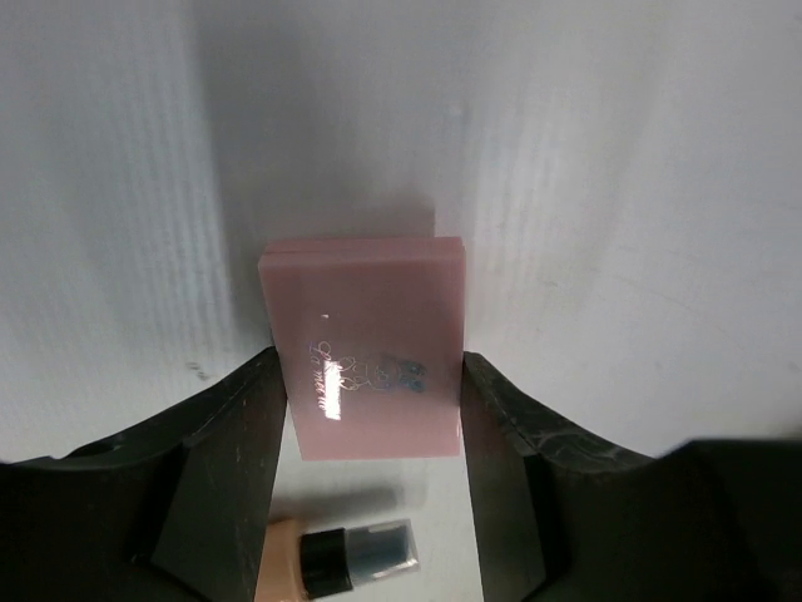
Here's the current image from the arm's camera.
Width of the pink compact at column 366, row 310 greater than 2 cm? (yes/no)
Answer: Yes.
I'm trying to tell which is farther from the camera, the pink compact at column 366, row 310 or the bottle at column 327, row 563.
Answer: The bottle.
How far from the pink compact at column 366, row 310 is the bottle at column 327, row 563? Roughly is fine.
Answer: Around 0.10 m.
